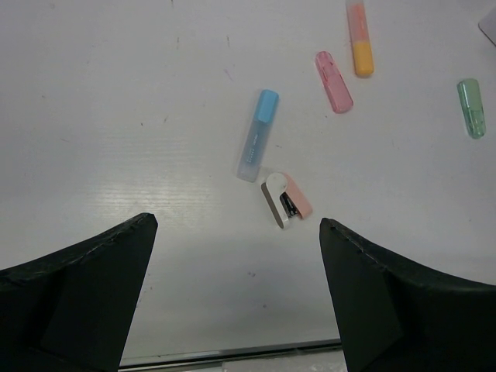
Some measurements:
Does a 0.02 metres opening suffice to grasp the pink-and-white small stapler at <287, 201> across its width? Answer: Nope
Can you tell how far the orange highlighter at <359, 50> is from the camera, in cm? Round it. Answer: 40 centimetres
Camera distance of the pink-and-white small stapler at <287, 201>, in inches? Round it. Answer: 14 inches
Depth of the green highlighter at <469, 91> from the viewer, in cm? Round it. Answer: 43 centimetres
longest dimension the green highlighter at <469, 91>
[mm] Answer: 85 millimetres
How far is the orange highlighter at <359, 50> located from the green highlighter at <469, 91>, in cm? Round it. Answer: 17 centimetres
